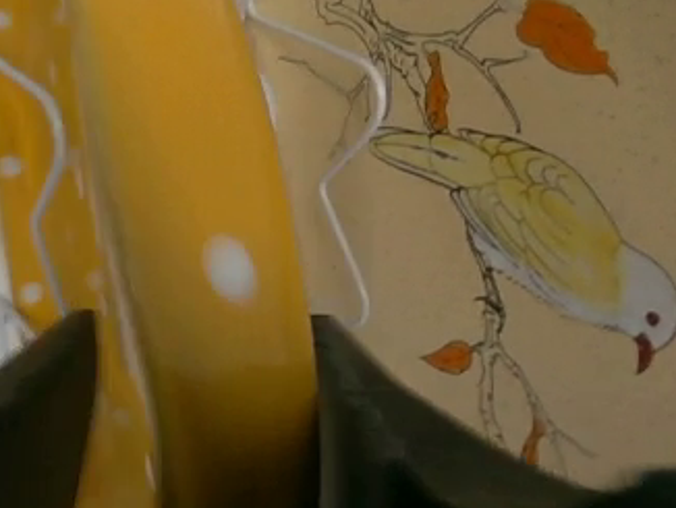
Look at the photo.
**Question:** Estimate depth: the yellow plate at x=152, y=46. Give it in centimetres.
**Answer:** Estimated at 11.3 cm.

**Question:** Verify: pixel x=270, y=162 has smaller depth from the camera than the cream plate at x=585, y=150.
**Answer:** Yep.

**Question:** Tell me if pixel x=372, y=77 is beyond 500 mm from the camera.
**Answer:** Nope.

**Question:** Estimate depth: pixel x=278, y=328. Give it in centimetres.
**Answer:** About 12.2 cm from the camera.

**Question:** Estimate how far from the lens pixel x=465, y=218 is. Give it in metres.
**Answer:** It's roughly 0.227 m from the lens.

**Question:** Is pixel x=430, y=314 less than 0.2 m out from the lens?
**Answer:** Nope.

